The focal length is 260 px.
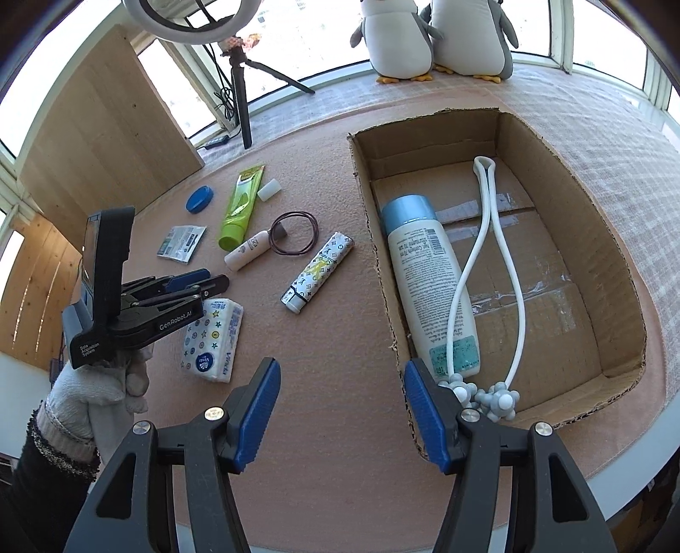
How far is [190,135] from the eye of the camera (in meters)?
0.479

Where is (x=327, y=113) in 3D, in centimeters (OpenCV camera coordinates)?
(-2.3, -30.3, 36.3)

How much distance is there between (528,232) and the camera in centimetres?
18.5

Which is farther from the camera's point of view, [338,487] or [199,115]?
[199,115]

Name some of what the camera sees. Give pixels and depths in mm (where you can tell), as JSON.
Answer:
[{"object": "light-blue cap", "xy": [409, 212], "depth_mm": 190}, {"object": "open brown cardboard box", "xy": [616, 272]}]

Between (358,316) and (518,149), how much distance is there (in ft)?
0.742

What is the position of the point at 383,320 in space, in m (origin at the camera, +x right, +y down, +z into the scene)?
(0.032, 0.019, 0.202)

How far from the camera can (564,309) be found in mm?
150

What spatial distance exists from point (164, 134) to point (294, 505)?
23.14 inches

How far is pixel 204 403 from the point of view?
8.58 inches

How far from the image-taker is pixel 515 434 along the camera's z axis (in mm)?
62

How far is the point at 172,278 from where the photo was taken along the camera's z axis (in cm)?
23.8

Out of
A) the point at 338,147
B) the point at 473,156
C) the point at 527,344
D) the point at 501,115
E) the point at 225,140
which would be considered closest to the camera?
the point at 527,344

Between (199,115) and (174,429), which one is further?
(199,115)

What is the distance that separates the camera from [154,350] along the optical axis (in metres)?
0.268

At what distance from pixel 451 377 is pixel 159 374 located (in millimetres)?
310

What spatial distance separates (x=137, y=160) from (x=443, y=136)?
1.824 feet

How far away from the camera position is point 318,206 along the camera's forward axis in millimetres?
271
